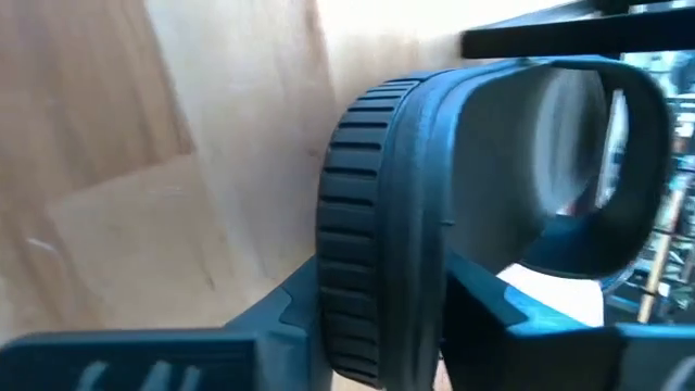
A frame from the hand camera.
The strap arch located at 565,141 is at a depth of 20.3 cm.
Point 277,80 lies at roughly 9.2 cm from the camera.
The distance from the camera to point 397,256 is 7.1 cm.
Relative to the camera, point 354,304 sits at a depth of 7.5 cm.
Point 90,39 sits 6.3 cm from the camera.
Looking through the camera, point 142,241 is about 7.6 cm away.
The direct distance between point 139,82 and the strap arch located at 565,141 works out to 21.2 cm.
